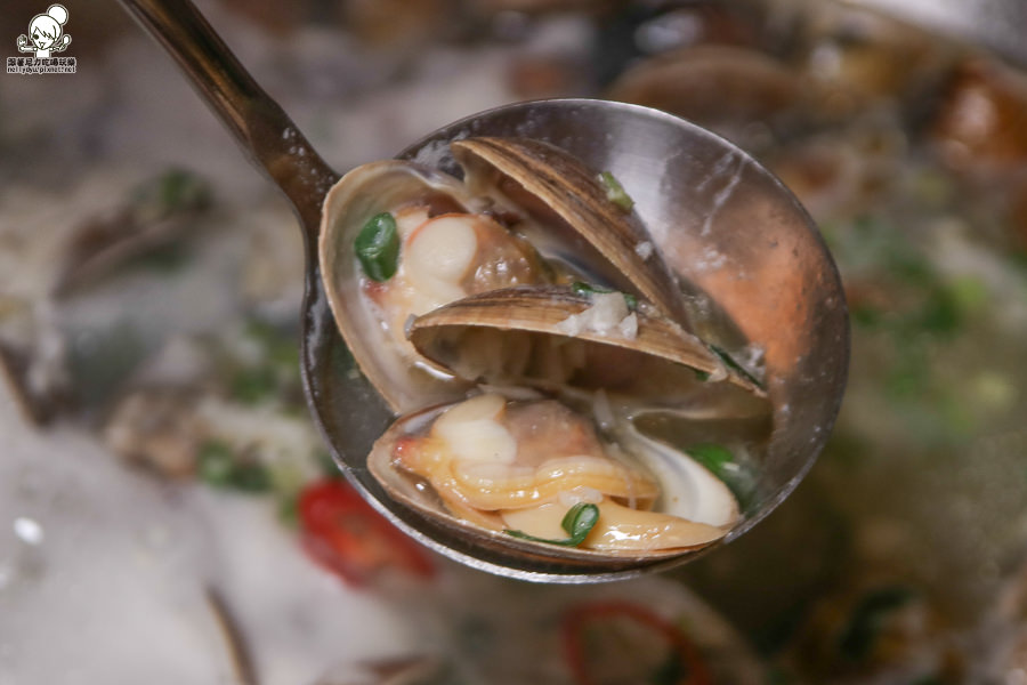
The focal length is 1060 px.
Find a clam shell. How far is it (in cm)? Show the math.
Position in the image: (503, 183)
Edge pixels: (322, 272), (637, 220)
Span in pixels = √((637 - 322)² + (272 - 220)²) = 319 px
Actual span ≈ 3.5 cm
Distance = focal length × actual span / span in pixels = 1060 × 3.5 / 319 = 11.6 cm
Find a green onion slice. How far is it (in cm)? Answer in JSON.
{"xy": [569, 524], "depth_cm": 10.9}
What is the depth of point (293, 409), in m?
0.172
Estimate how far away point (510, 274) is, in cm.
11.8
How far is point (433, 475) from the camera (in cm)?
11.3
